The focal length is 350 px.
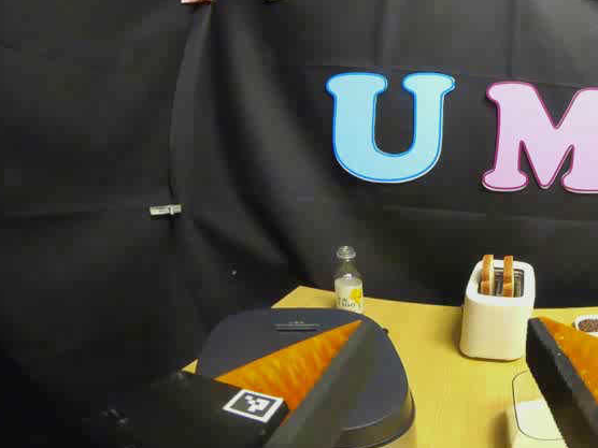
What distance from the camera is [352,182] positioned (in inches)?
34.36

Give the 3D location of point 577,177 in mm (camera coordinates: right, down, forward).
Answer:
(655, -109, 617)

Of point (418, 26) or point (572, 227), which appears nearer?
point (572, 227)

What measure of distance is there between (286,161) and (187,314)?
2.143 feet

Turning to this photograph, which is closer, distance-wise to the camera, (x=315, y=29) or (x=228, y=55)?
(x=315, y=29)

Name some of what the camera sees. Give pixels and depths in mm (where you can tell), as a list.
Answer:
- dark rice cooker [269, 335]
- white toaster [498, 311]: 501 mm
- small bottle [347, 282]: 769 mm

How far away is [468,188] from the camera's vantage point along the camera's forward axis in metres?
0.751

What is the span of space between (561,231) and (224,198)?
0.947m

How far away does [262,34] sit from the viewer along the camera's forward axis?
3.019 ft

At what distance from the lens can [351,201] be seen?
88.3cm

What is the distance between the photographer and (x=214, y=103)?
3.318 feet

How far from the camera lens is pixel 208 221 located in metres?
1.074

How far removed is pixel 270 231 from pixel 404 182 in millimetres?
416

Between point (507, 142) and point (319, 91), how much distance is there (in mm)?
518

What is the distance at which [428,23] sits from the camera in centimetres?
70.4

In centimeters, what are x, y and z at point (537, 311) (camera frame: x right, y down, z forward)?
(54.2, 27.2, 67.1)

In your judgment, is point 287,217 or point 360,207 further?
point 287,217

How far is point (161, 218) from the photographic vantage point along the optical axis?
3.353 ft
